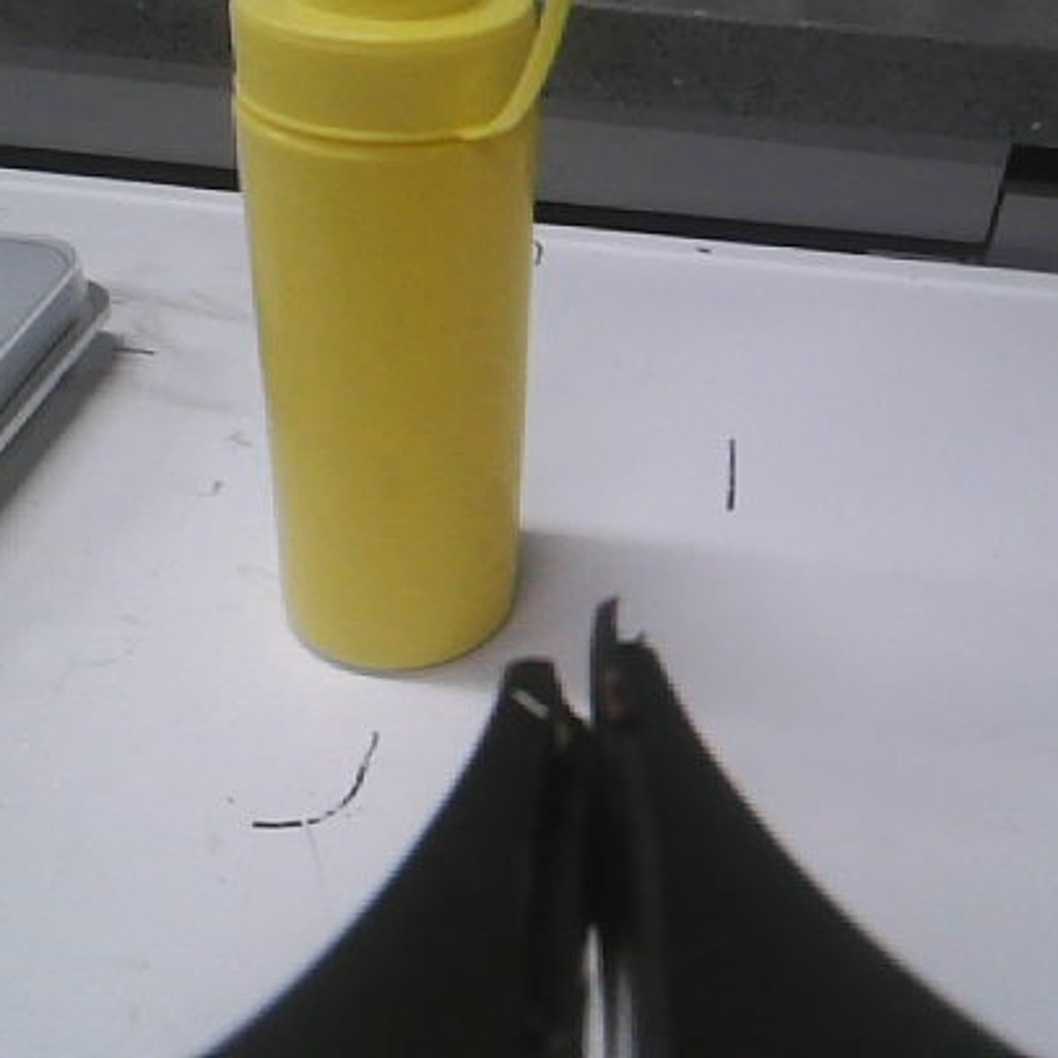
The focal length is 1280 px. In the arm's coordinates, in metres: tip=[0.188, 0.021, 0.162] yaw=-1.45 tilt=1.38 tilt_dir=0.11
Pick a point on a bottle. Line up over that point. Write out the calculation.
Bottle: pixel (401, 308)
Where the gripper would land: below the picture
Error right in the picture ~ -0.035 m
Error up in the picture ~ 0.151 m
Picture right, in the arm's axes = (cos(yaw), sin(yaw)) = (cos(-1.45), sin(-1.45)) = (0.121, -0.993)
Picture up, in the arm's axes = (-sin(yaw), cos(yaw)) = (0.993, 0.121)
Move = error right * picture right + error up * picture up = -0.035 * (0.121, -0.993) + 0.151 * (0.993, 0.121) = (0.146, 0.053) m
Target = tip + move = (0.188, 0.021) + (0.146, 0.053) = (0.334, 0.074) m
Length of the move = sqrt(0.146**2 + 0.053**2) = 0.155 m
Already lined up (within 0.02 m)? 0.155 >= 0.02, so no
